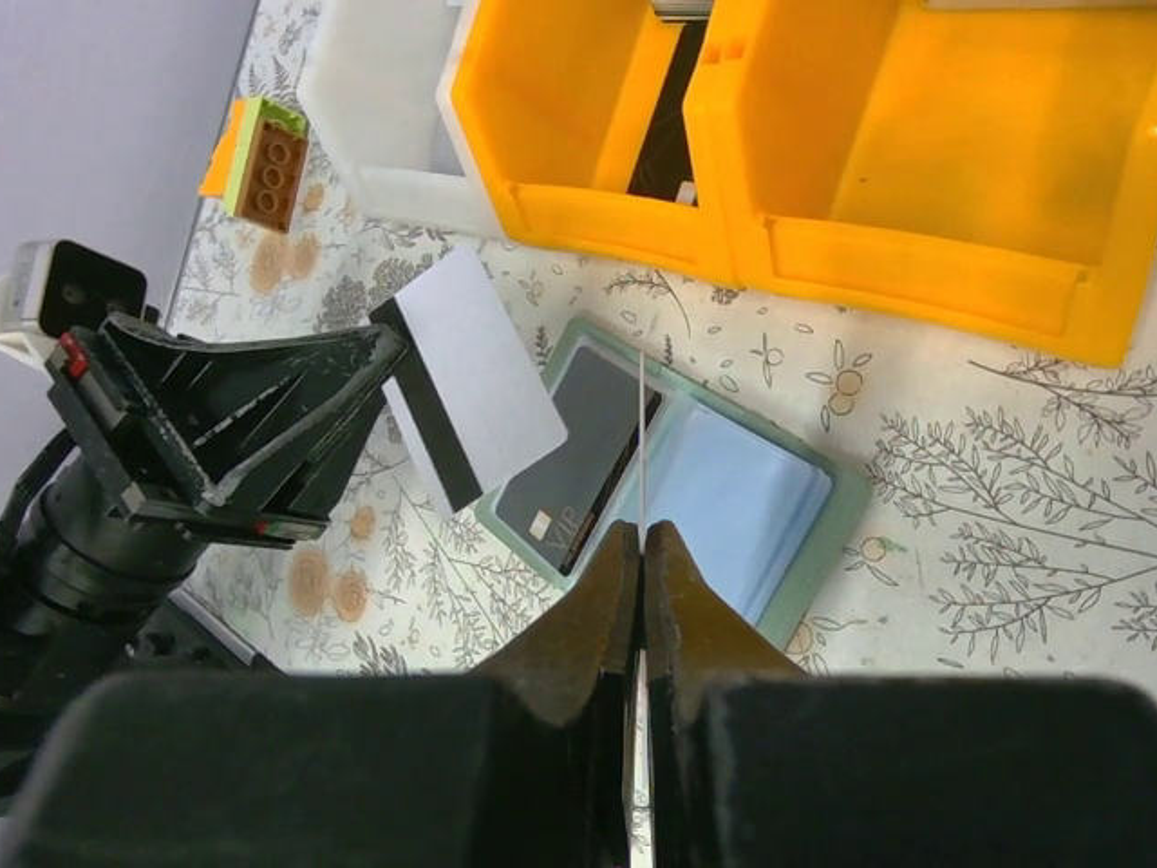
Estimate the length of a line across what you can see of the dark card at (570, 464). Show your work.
True size ≈ 8.5 cm
Opposite edges: (529, 543), (622, 369)
Size in pixels = sqrt((622 - 529)^2 + (543 - 369)^2) = 197 px
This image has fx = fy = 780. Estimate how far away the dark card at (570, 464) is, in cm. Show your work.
Depth = focal length * true size / size in pixels = 780 * 8.5 / 197 = 33.7 cm
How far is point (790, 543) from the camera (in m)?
0.273
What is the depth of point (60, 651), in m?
0.290
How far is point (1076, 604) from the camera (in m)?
0.227
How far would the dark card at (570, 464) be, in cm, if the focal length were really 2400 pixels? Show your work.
Depth = focal length * true size / size in pixels = 2400 * 8.5 / 197 = 103.6 cm
